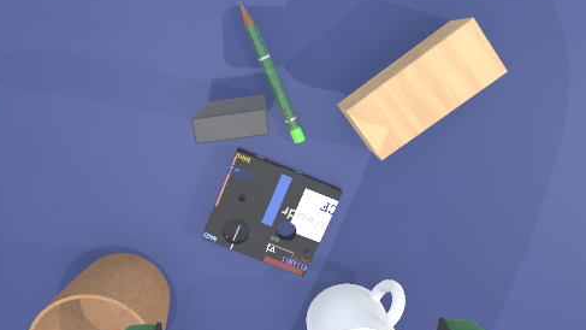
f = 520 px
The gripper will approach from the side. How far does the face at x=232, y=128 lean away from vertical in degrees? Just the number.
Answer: 90
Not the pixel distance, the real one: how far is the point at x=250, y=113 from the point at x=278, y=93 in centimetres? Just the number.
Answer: 10.3
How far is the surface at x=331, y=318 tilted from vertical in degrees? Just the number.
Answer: 0
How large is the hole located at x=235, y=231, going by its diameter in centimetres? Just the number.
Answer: 2.4
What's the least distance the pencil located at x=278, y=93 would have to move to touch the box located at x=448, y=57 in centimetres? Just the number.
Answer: 3.5
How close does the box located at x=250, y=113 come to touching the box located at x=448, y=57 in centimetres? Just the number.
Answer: 5.9
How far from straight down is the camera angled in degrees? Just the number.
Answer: 13
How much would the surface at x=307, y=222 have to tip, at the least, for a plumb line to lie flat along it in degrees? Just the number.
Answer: 90
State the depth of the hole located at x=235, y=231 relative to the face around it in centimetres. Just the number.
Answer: 0.8
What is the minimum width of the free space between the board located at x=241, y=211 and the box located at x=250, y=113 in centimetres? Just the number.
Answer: 2.5
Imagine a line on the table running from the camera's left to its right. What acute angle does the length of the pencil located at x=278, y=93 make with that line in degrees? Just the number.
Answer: 67
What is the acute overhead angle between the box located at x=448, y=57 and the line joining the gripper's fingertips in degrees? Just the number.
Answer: 36
